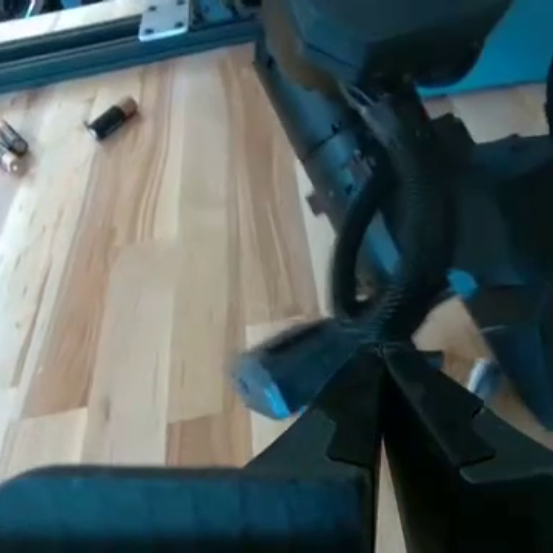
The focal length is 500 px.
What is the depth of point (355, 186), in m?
0.19
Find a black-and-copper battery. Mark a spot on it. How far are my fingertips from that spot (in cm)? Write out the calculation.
Where the fingertips would meet: pixel (386, 368), depth ≈ 11.0 cm
Black-and-copper battery: pixel (123, 109), depth ≈ 43.5 cm
Ahead = object depth - fingertip depth = 43.5 - 11.0 = 32.5 cm
Right of the fingertips ≈ -20.0 cm
Down from the fingertips ≈ -16.9 cm
Distance = √(ahead² + right² + down²) = √(32.5² + (-20.0)² + (-16.9)²) = 41.7 cm
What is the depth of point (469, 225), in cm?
15.9
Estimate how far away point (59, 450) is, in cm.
25.2
